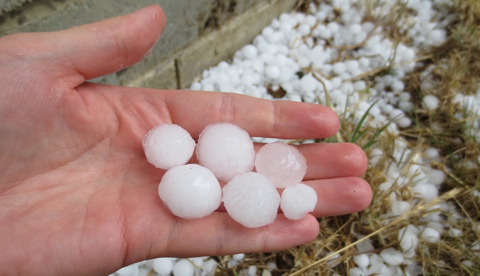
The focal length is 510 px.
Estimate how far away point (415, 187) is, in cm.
27.1
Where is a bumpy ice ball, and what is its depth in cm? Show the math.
Position in the image: (190, 191)
Edge pixels: (160, 183), (221, 200)
Size in pixels = √((221 - 160)² + (200 - 183)²) = 63 px
True size ≈ 2.6 cm
Depth = focal length · true size / size in pixels = 510 · 2.6 / 63 = 21.0 cm
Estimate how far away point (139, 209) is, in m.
0.208
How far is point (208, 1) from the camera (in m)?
0.302
